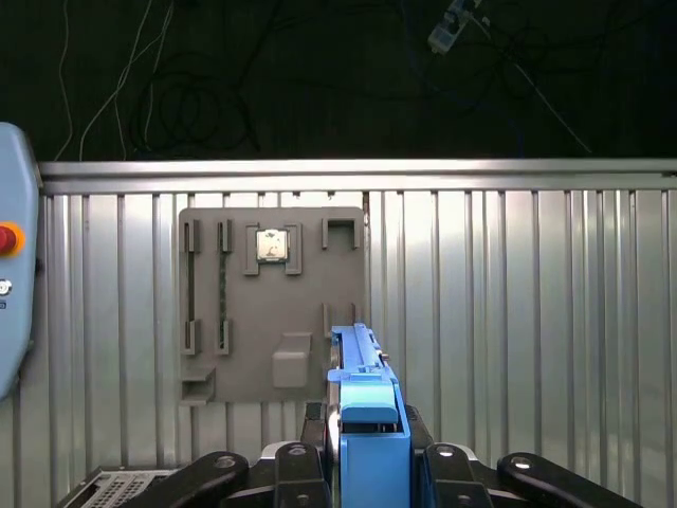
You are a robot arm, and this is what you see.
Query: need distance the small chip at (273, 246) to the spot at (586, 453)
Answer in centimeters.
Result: approx 44.3 cm
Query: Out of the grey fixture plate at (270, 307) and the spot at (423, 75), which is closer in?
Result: The grey fixture plate at (270, 307) is the nearer one.
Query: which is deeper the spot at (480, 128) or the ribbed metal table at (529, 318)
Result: The spot at (480, 128) is the more distant one.
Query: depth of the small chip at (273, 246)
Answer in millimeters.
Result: About 459 mm from the camera.
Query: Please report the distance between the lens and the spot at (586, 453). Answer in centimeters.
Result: I'd estimate 49.3 cm.
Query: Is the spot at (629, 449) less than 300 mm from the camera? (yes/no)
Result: no
